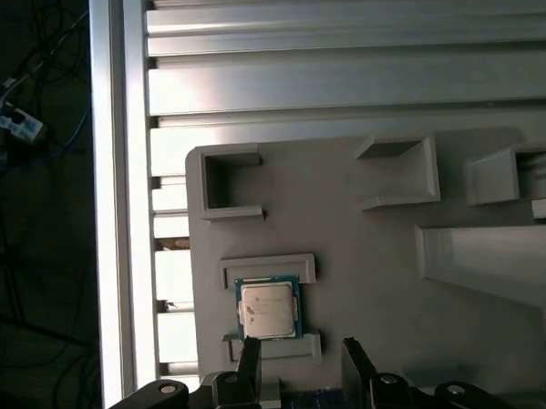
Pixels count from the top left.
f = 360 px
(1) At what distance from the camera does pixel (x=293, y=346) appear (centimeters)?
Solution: 21.2 cm
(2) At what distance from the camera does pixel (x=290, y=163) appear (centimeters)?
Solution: 22.8 cm
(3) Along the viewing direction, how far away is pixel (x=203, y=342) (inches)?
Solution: 8.7 in
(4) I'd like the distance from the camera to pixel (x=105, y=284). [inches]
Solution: 9.0 in
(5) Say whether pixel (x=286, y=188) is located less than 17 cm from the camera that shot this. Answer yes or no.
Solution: No
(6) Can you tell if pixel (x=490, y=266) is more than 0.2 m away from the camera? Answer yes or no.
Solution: No
